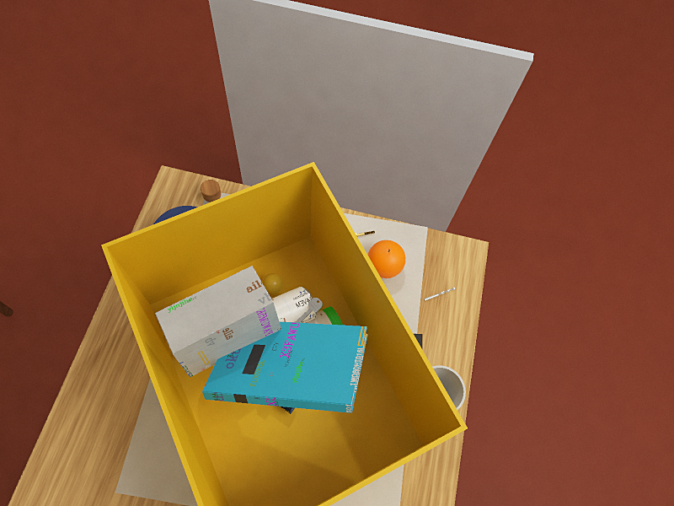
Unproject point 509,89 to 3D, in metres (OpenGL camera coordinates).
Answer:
(0.345, 0.326, -1.098)

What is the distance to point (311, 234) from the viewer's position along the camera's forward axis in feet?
3.099

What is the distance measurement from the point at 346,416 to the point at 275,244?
30.1 centimetres

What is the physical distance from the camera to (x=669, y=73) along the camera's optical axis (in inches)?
93.26

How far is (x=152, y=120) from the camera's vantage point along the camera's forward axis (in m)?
2.116

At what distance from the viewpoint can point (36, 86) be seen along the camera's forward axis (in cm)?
215.3

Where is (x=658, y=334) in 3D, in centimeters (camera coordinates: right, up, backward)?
(109.0, -27.6, -185.9)

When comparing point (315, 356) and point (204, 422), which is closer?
point (315, 356)

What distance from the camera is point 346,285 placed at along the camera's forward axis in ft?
2.819

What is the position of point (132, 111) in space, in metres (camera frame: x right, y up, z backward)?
(-0.793, 0.548, -2.128)

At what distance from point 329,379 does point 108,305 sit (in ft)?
1.456

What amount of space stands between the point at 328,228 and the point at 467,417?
1.125m

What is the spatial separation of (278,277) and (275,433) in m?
0.243

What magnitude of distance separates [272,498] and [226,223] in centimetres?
39.7

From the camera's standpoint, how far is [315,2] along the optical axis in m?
2.431

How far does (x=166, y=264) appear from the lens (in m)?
0.804

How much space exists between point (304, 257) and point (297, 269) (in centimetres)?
2.5

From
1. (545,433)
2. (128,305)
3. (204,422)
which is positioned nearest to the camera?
(128,305)

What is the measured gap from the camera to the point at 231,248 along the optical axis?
85.8 cm

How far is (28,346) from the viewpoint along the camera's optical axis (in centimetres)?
172.5

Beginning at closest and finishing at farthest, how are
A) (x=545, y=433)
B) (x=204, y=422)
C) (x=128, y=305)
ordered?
(x=128, y=305)
(x=204, y=422)
(x=545, y=433)

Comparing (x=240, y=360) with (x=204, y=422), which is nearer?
(x=240, y=360)
